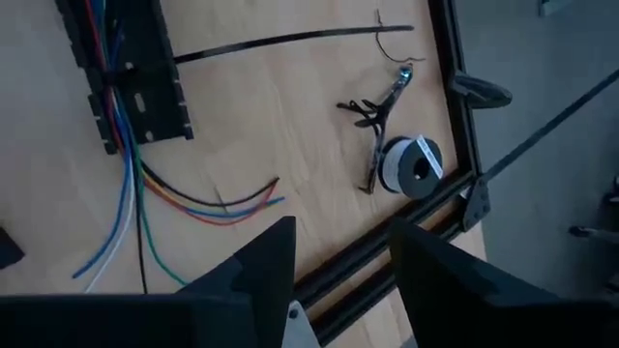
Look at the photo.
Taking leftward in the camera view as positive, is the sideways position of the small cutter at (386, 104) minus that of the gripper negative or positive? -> negative
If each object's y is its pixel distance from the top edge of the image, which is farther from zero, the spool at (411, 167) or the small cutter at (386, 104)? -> the spool
